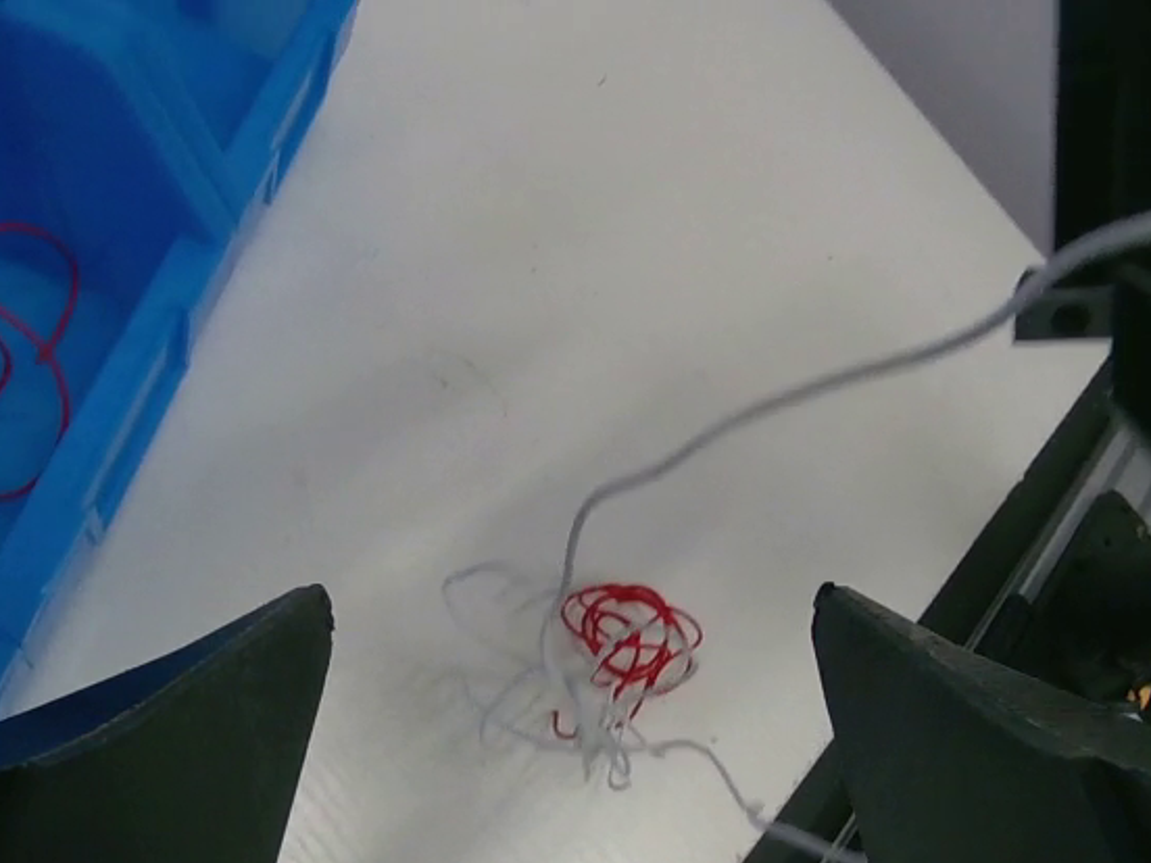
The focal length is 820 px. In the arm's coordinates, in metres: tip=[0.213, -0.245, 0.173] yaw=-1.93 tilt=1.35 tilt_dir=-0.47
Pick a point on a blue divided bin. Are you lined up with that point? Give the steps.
Blue divided bin: at (57, 117)
Going straight down, the gripper lands at: (374, 743)
Offset right in the picture: about -0.126 m
Offset up in the picture: about 0.154 m
Picture right, in the arm's axes = (cos(yaw), sin(yaw)) = (cos(-1.93), sin(-1.93)) = (-0.352, -0.936)
Picture up, in the arm's axes = (-sin(yaw), cos(yaw)) = (0.936, -0.352)
Move = offset right * picture right + offset up * picture up = -0.126 * (-0.352, -0.936) + 0.154 * (0.936, -0.352) = (0.188, 0.064) m
New position = tip + move = (0.213, -0.245) + (0.188, 0.064) = (0.401, -0.181) m
Length of the move = sqrt(0.188^2 + 0.064^2) = 0.199 m
Lined up (within 0.02 m)? 0.199 >= 0.02, so no
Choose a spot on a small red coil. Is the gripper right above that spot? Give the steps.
Small red coil: at (641, 638)
Going straight down, the gripper lands at: (374, 743)
Offset right in the picture: about 0.107 m
Offset up in the picture: about 0.050 m
Picture right, in the arm's axes = (cos(yaw), sin(yaw)) = (cos(-1.93), sin(-1.93)) = (-0.352, -0.936)
Picture up, in the arm's axes = (-sin(yaw), cos(yaw)) = (0.936, -0.352)
Move = offset right * picture right + offset up * picture up = 0.107 * (-0.352, -0.936) + 0.050 * (0.936, -0.352) = (0.009, -0.118) m
New position = tip + move = (0.213, -0.245) + (0.009, -0.118) = (0.222, -0.363) m
Length of the move = sqrt(0.009^2 + (-0.118)^2) = 0.118 m
Lined up (within 0.02 m)? 0.118 >= 0.02, so no
